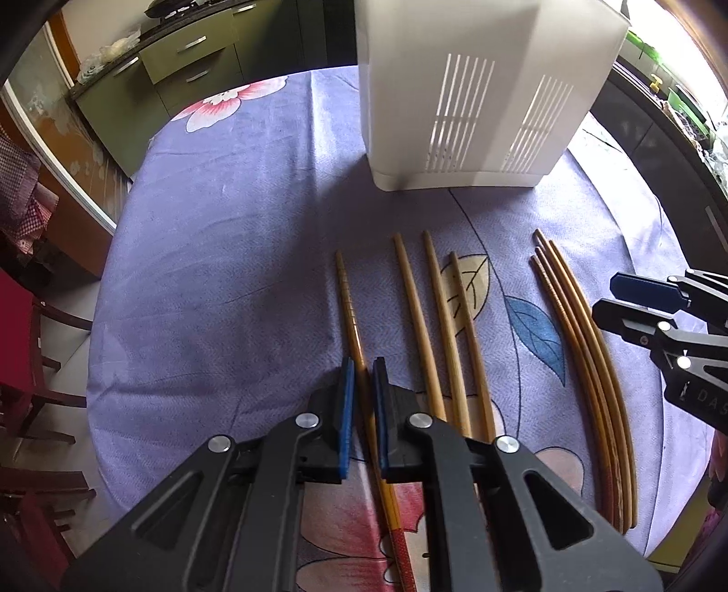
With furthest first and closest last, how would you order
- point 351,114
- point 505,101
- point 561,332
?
point 351,114, point 561,332, point 505,101

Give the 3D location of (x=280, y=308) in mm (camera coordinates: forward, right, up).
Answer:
(143, -42, -5)

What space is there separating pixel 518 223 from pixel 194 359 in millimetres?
216

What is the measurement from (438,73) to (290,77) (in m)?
0.256

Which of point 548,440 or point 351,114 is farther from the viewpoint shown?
point 351,114

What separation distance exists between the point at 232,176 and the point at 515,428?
0.248 metres

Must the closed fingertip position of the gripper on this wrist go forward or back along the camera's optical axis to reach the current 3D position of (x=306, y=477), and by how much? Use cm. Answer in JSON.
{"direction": "back", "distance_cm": 6.2}

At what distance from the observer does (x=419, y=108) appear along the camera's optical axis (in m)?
0.109

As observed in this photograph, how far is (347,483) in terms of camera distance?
0.363ft

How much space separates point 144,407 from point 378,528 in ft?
0.484

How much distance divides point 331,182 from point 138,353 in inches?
6.69

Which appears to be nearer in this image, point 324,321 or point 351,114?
point 324,321

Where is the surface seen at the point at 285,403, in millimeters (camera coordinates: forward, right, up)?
(125, -37, -51)

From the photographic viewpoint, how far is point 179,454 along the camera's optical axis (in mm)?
113

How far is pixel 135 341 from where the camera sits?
0.446 ft

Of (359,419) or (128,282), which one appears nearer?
(359,419)

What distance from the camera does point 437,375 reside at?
0.417ft

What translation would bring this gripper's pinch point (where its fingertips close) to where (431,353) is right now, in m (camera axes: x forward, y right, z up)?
(0.000, 0.034, 0.008)

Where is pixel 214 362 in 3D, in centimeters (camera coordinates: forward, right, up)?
(13.2, -7.9, -3.4)

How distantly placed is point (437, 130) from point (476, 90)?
3.2 cm

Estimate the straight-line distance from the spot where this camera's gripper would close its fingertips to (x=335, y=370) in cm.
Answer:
1.2

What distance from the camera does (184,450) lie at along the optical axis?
0.114 metres

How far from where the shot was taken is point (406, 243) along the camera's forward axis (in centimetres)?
15.6

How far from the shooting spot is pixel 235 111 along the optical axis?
0.730 feet

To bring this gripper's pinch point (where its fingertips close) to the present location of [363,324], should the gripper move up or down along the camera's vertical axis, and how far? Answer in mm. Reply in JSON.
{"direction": "up", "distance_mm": 22}

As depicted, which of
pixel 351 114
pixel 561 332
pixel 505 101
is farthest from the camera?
pixel 351 114

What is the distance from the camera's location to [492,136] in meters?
0.127
